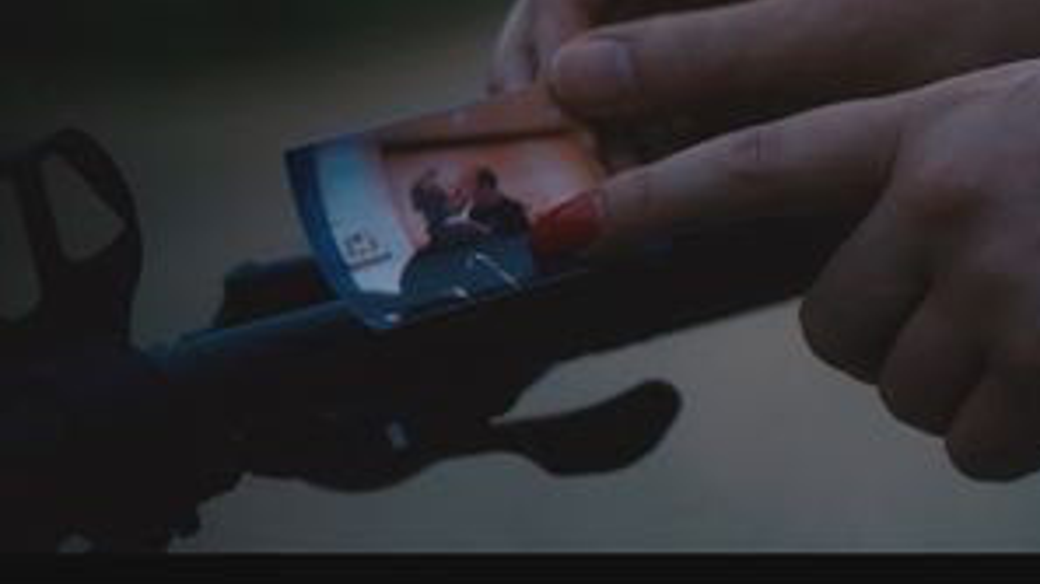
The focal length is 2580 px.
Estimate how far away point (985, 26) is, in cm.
71.6
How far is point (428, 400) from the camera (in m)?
0.542
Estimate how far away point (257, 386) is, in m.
0.523
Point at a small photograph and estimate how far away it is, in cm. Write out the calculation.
Location: (446, 204)
Edges: (309, 239), (600, 162)
Size in pixels = √((600 − 309)² + (239 − 162)²) = 301 px
Actual size ≈ 7.0 cm
Depth = focal length × actual size ÷ size in pixels = 2580 × 7.0 ÷ 301 = 60.0 cm
